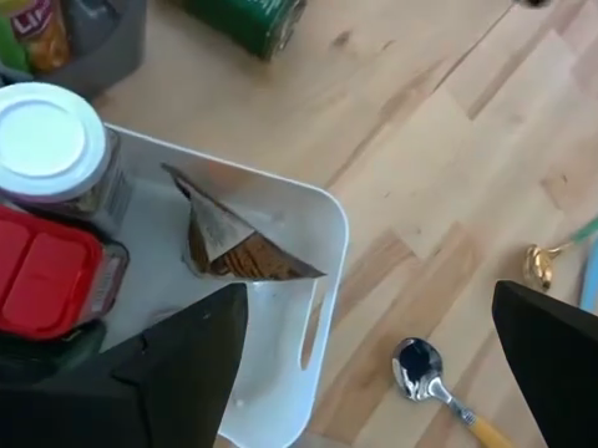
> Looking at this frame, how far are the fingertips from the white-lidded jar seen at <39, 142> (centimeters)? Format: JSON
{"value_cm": 13.8}
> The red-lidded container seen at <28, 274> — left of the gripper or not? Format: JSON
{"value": true}
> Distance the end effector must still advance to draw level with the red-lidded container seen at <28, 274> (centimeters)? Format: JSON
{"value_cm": 5.2}
